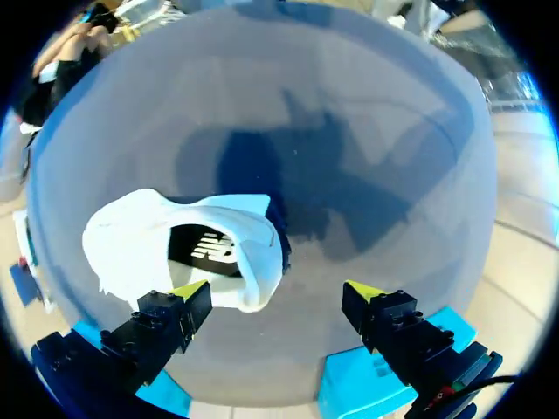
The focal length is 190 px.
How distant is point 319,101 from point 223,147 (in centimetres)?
12.6

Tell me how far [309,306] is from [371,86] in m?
0.327

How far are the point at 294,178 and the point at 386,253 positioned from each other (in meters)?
0.175

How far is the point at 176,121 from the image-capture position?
0.182m

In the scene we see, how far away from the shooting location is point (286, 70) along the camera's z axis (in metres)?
0.176

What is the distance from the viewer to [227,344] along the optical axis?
25.6 cm

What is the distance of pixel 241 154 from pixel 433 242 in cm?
34.3

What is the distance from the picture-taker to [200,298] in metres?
0.094

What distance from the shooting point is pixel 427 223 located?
231mm

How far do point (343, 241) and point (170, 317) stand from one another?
21.2 cm

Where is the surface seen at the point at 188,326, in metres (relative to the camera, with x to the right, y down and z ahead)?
(-0.046, 0.058, 0.074)

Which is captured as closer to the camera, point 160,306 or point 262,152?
point 160,306

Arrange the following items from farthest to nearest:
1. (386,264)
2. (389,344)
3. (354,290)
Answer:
(386,264)
(354,290)
(389,344)

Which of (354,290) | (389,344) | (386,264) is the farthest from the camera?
(386,264)

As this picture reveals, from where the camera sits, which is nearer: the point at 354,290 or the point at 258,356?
the point at 354,290

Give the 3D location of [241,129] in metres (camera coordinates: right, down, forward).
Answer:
(-0.041, -0.095, 0.191)

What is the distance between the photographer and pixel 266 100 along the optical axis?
185 mm

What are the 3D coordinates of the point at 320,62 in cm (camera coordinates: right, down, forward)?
(5.6, -19.6, 17.5)

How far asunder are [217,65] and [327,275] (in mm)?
315

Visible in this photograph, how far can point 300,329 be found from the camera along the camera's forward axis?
25.4 centimetres

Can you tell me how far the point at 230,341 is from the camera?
0.254m

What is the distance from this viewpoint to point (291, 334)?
0.838 ft

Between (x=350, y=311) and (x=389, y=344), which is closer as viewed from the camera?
(x=389, y=344)
